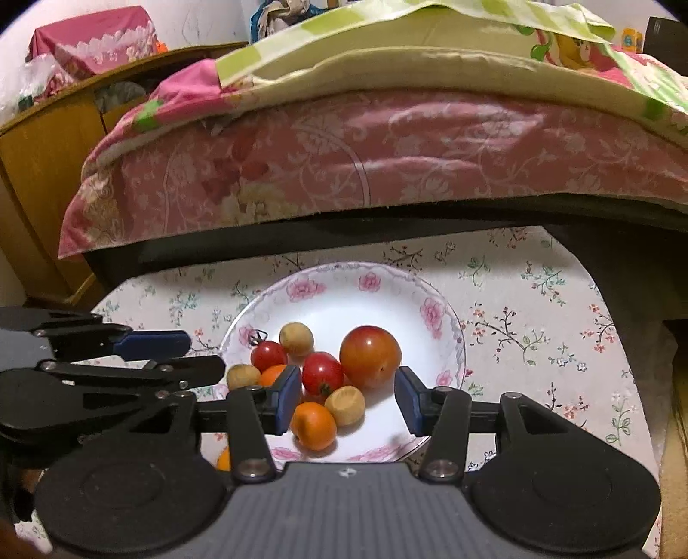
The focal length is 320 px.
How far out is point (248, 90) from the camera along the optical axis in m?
0.23

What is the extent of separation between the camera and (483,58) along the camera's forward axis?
0.665 feet

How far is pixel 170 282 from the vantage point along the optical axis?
0.36 m

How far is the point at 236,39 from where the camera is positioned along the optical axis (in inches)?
72.17

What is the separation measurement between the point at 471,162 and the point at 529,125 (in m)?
0.07

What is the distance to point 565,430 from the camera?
0.06m

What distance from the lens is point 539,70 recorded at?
0.626ft

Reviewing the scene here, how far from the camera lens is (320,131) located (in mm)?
262

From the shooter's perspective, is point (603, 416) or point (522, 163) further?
point (522, 163)

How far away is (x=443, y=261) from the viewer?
0.30 metres

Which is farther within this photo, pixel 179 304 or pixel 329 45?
pixel 179 304

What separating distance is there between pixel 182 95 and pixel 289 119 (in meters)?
0.12

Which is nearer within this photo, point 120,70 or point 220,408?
point 220,408

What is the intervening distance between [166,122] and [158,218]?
0.413 feet

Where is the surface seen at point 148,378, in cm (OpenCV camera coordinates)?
(-9.1, 3.7, 12.4)

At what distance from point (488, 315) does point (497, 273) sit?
52 millimetres

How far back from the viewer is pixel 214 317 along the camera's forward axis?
0.31 metres

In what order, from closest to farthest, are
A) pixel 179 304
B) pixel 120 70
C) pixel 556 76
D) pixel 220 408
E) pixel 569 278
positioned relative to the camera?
pixel 220 408
pixel 556 76
pixel 569 278
pixel 179 304
pixel 120 70

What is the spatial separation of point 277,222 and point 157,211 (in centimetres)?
16.9

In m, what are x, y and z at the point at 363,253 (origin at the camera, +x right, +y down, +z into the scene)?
(0.016, -0.045, 0.320)

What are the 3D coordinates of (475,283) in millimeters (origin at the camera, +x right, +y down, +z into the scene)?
(120, -14, 282)

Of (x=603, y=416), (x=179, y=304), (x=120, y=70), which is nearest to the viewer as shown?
(x=603, y=416)

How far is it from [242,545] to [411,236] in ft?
0.96
